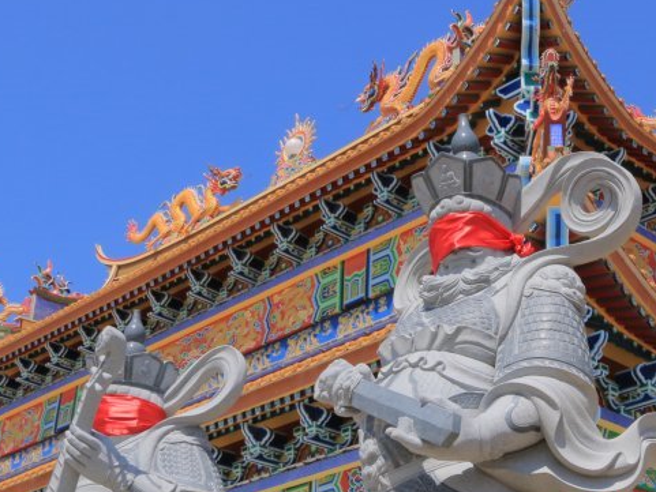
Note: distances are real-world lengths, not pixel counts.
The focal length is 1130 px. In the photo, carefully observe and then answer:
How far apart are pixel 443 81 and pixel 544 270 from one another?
6.43 m

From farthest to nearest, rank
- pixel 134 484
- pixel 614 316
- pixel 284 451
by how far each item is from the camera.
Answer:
pixel 284 451 > pixel 614 316 > pixel 134 484

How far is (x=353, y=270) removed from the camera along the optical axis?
10.8 meters

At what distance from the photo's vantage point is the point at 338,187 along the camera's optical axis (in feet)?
35.3

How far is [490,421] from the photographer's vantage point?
3033mm

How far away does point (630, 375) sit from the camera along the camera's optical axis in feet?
26.6

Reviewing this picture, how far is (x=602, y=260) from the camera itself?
23.7 feet

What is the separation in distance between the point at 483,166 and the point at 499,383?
935 mm

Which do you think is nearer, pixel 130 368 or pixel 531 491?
pixel 531 491

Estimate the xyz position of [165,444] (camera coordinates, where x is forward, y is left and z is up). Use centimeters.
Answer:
(481, 67, -83)

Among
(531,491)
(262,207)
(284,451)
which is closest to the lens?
(531,491)

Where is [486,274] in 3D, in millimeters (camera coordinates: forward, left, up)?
(3570, -501, -89)

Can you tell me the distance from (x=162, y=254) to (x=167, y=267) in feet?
0.98

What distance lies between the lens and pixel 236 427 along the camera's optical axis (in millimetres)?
9209

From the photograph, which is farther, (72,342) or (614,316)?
(72,342)

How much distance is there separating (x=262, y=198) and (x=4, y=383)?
19.2ft

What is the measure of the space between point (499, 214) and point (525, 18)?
5527 mm

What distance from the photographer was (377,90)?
11.9m

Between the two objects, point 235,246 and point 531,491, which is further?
point 235,246

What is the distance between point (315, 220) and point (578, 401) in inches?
324

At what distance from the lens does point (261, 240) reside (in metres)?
11.9

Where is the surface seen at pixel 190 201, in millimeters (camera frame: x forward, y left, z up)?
(13873, 1607, 521)

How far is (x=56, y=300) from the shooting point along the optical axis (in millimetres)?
15820
